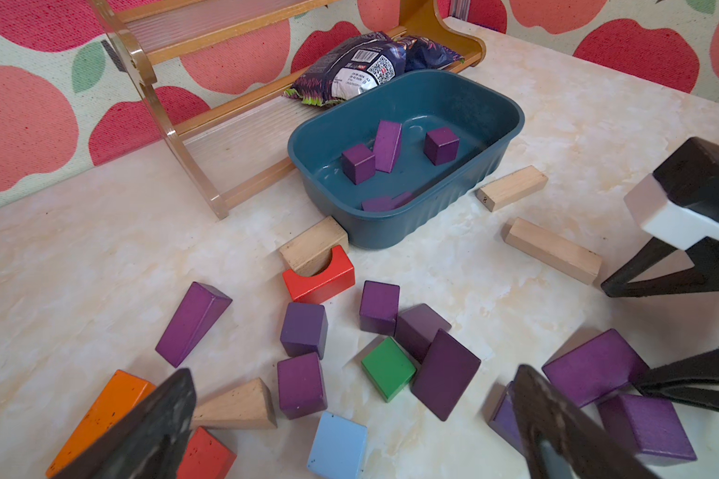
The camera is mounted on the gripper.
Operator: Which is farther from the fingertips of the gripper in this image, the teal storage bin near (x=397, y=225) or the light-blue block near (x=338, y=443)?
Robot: the teal storage bin
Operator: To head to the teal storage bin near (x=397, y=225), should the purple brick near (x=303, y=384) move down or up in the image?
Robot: up
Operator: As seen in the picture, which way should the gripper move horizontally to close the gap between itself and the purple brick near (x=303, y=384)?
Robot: left
